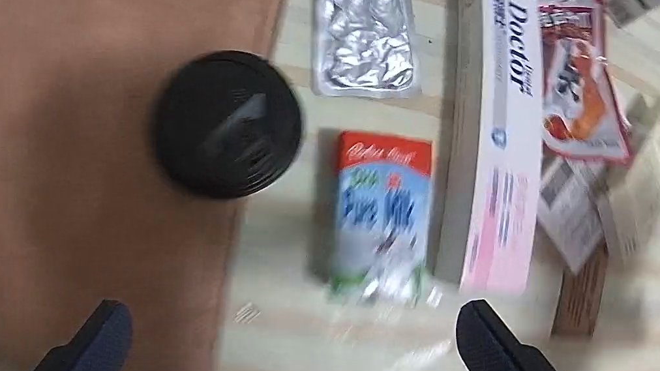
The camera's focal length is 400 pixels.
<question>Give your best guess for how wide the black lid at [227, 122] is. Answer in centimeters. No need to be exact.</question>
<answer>Approx. 9 centimeters.</answer>
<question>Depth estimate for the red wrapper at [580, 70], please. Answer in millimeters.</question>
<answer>Approx. 244 millimeters.</answer>
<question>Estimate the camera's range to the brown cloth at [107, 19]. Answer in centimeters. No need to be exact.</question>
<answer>Approx. 24 centimeters.</answer>
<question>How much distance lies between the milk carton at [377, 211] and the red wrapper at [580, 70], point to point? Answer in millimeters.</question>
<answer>Approx. 208 millimeters.</answer>
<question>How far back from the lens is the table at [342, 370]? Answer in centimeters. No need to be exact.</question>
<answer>Approx. 23 centimeters.</answer>
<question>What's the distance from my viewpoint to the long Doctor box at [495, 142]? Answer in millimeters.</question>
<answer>Approx. 220 millimeters.</answer>
